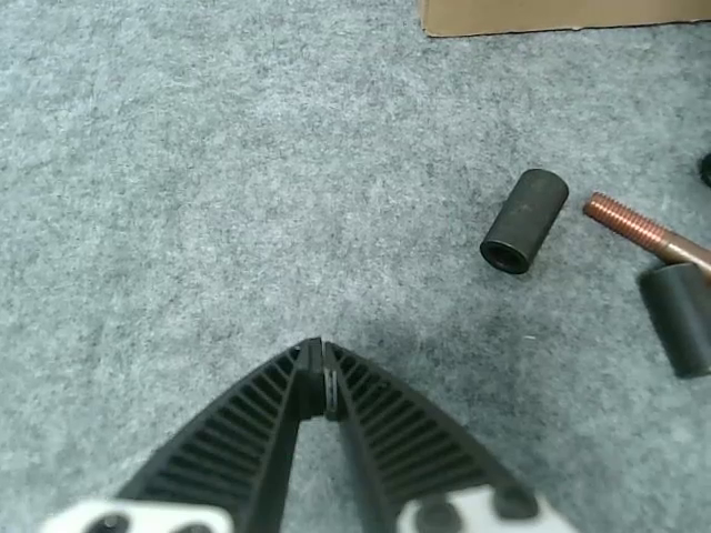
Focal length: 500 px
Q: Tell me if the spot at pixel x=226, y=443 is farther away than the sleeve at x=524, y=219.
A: No.
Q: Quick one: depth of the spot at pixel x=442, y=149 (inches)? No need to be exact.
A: The depth is 8 inches.
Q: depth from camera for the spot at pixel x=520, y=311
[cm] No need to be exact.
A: The camera is 17 centimetres from the spot at pixel x=520, y=311.
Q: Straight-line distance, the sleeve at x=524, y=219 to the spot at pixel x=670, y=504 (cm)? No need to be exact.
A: Roughly 10 centimetres.
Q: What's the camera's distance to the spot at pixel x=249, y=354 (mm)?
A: The spot at pixel x=249, y=354 sits about 167 millimetres away.
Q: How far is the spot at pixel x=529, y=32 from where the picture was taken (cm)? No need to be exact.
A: I'd say 22 centimetres.
